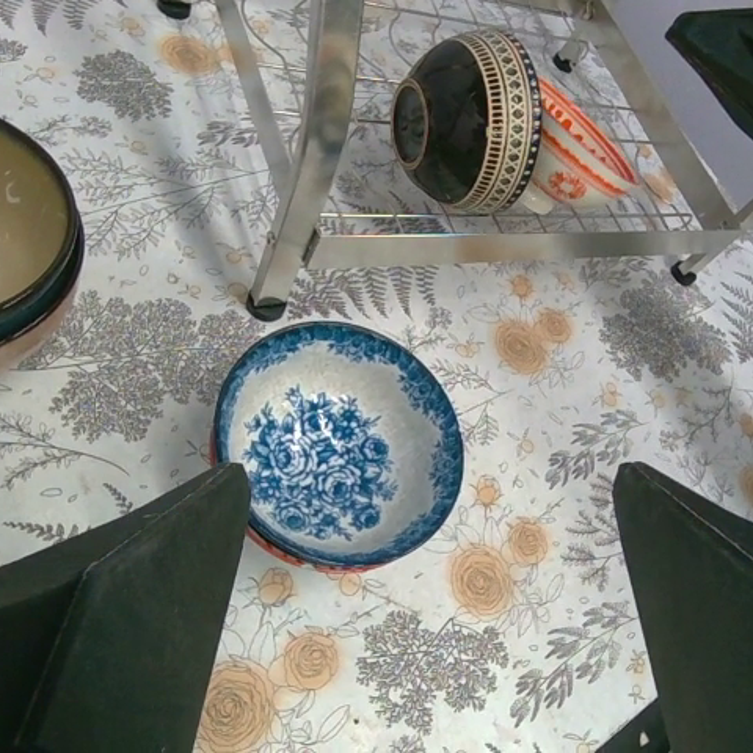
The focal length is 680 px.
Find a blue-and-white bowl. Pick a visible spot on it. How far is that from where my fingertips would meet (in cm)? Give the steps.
Where the fingertips would meet: pixel (435, 469), depth ≈ 14.9 cm
Blue-and-white bowl: pixel (338, 427), depth ≈ 35.9 cm
Ahead = object depth - fingertip depth = 35.9 - 14.9 = 21.0 cm
Right of the fingertips ≈ -5.5 cm
Down from the fingertips ≈ 0.4 cm
Total distance = √(ahead² + right² + down²) = √(21.0² + (-5.5)² + 0.4²) = 21.7 cm
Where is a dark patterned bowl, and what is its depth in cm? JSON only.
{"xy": [468, 110], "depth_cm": 38.8}
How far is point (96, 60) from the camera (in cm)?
44.1
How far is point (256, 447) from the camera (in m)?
0.33
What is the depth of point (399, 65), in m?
0.58
